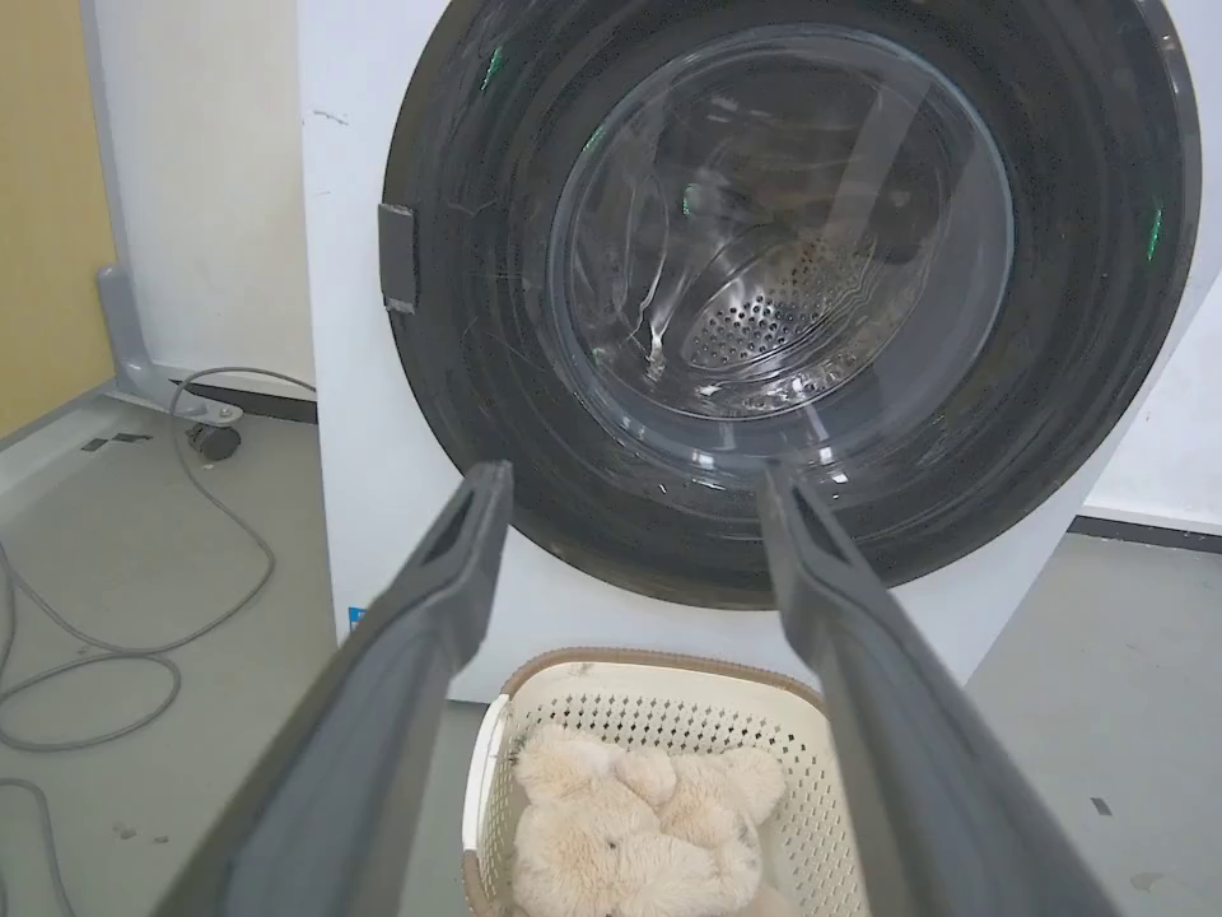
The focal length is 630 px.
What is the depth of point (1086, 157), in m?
0.360
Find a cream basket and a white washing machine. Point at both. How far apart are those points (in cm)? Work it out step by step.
Cream basket: pixel (648, 698), depth ≈ 57.6 cm
White washing machine: pixel (784, 231), depth ≈ 45.2 cm
Gap across the image ≈ 40.2 cm
Depth gap = 57.6 − 45.2 = 12.4 cm
Straight-line distance = √(gap across the image² + depth gap²) = √(40.2² + 12.4²) = 42.1 cm
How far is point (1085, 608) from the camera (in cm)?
100.5
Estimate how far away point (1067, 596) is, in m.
1.021
